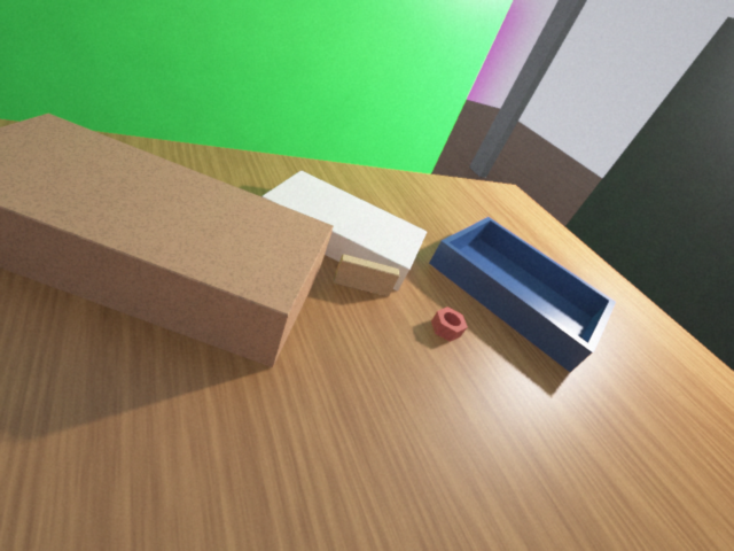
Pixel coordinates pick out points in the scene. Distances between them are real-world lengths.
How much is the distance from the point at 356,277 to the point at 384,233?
65 mm

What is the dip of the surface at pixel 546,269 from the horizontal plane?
90 deg

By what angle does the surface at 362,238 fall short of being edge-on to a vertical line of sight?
89 deg

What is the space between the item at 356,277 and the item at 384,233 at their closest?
4 mm

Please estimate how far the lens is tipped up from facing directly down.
53 deg

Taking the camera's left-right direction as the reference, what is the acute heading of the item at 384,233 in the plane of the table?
20 deg

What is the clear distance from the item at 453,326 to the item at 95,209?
110 mm

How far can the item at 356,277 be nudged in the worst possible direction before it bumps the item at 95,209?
15 mm

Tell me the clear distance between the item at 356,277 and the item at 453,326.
44 mm

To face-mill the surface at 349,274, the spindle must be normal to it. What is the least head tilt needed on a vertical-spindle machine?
90 deg

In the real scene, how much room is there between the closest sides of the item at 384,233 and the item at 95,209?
28 mm

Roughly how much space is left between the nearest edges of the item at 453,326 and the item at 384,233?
42 mm

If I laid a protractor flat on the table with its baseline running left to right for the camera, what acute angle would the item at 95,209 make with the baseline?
11 deg

